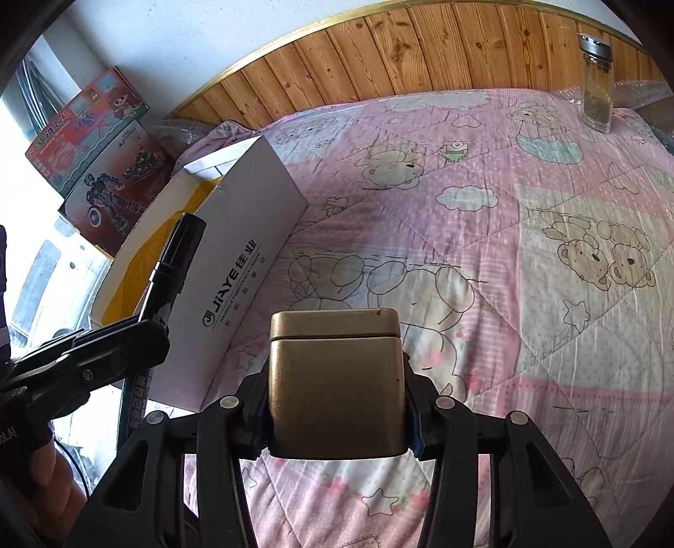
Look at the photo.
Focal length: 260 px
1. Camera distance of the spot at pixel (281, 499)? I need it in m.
0.163 m
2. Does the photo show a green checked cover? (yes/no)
no
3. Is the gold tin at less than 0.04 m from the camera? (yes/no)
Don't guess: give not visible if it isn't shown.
no
